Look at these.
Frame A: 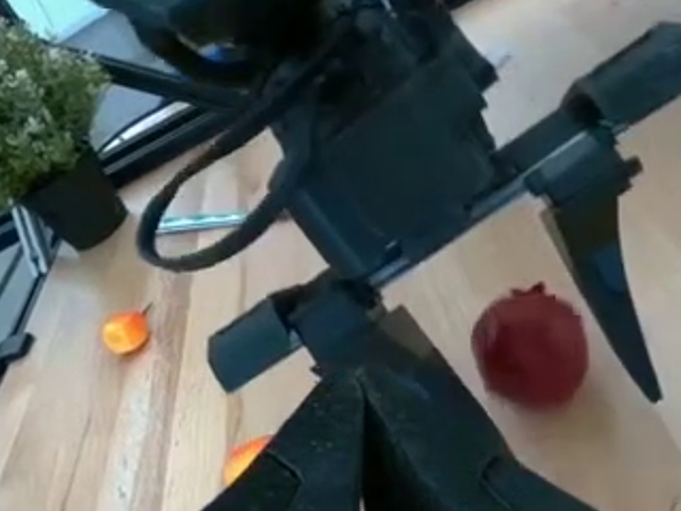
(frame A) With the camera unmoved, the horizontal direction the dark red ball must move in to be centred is left.
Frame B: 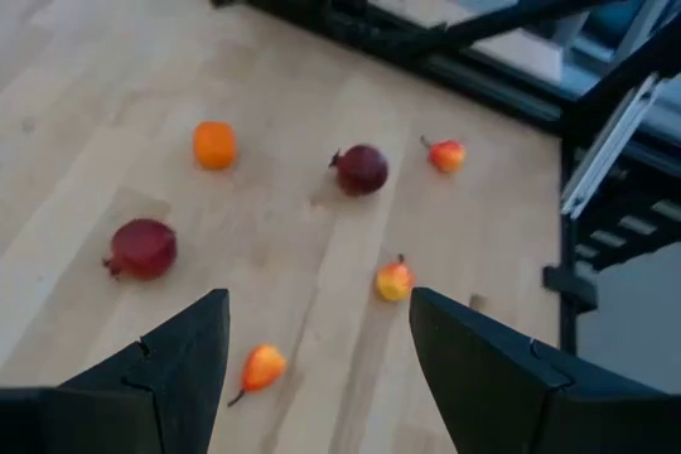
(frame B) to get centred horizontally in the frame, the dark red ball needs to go right.
